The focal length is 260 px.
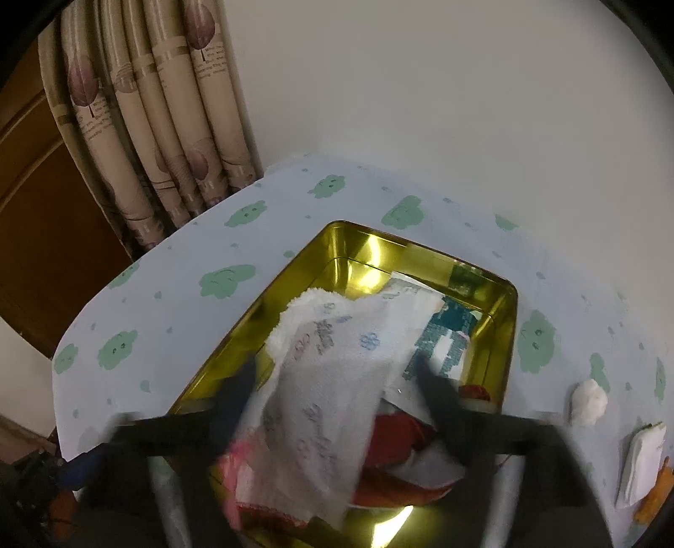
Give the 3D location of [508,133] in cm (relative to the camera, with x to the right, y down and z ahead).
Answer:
(20.8, -18.5, 21.9)

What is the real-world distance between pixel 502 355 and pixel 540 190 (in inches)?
9.34

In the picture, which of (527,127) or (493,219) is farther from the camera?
(493,219)

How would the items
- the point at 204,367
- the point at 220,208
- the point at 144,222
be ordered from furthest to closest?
1. the point at 144,222
2. the point at 220,208
3. the point at 204,367

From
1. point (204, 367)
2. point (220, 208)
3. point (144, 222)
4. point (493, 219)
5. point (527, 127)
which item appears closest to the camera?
point (204, 367)

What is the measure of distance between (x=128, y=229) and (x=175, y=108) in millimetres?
319

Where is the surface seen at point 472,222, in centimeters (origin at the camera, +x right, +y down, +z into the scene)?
(17.6, -8.3, 29.3)

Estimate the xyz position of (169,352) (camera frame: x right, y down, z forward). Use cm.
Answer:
(-15.9, 6.3, 20.5)

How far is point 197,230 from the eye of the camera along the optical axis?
324 mm

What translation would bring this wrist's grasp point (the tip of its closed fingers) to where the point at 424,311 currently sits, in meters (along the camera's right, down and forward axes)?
(0.059, -0.020, 0.040)

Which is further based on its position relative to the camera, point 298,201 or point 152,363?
point 298,201

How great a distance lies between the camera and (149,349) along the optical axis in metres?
0.205

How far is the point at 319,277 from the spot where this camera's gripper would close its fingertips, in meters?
0.121

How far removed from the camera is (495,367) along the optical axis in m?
0.149

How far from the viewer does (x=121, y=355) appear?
198 millimetres

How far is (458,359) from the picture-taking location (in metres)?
0.146

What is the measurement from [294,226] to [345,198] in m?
0.086

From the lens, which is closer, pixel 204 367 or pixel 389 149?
pixel 204 367

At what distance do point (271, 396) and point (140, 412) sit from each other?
16.0cm

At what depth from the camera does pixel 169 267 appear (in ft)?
0.916

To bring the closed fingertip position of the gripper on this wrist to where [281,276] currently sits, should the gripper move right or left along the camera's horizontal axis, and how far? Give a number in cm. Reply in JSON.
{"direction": "left", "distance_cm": 4.3}

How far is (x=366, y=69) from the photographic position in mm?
278

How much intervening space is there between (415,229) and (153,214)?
606mm

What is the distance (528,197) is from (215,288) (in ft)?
1.296

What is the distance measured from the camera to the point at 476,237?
0.914 feet

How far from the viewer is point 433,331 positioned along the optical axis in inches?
6.20

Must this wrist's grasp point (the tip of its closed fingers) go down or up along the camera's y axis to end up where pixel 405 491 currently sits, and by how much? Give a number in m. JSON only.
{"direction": "down", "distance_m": 0.057}
